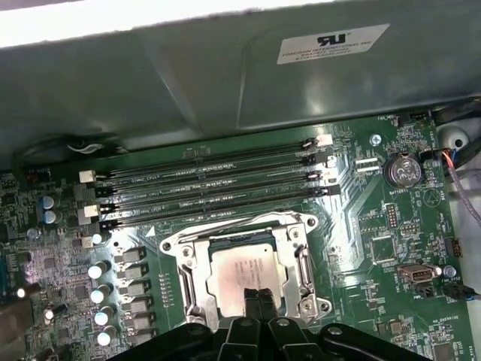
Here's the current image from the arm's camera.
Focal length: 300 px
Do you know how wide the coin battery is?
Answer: 2.4 centimeters
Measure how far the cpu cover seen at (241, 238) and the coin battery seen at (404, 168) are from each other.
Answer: 11.5 centimeters
